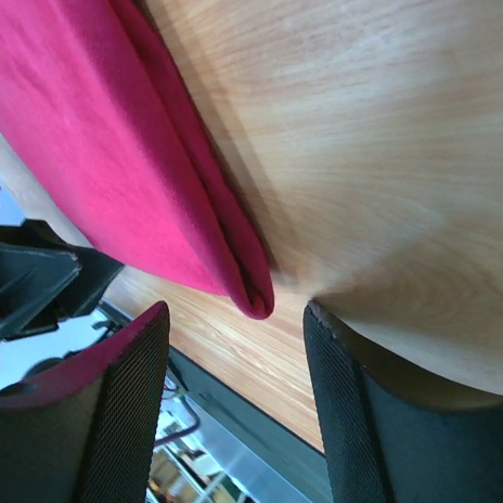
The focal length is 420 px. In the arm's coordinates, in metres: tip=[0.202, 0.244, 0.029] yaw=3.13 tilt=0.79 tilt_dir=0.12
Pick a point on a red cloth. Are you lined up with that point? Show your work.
Red cloth: pixel (76, 79)
Where the gripper would land if lowered vertically: (275, 281)
Error right in the image ≈ -0.071 m
Error up in the image ≈ 0.060 m
Image right, in the arm's axes = (cos(yaw), sin(yaw)) = (cos(3.13), sin(3.13)) = (-1.000, 0.012)
Image up, in the arm's axes = (-sin(yaw), cos(yaw)) = (-0.012, -1.000)
Move = error right · image right + error up · image up = -0.071 · (-1.000, 0.012) + 0.060 · (-0.012, -1.000) = (0.070, -0.061) m
Target = tip + move = (0.202, 0.244) + (0.070, -0.061) = (0.272, 0.183) m
Distance to move = √(0.070² + (-0.061)²) = 0.093 m
Lined up (within 0.02 m)? 0.093 ≥ 0.02, so no
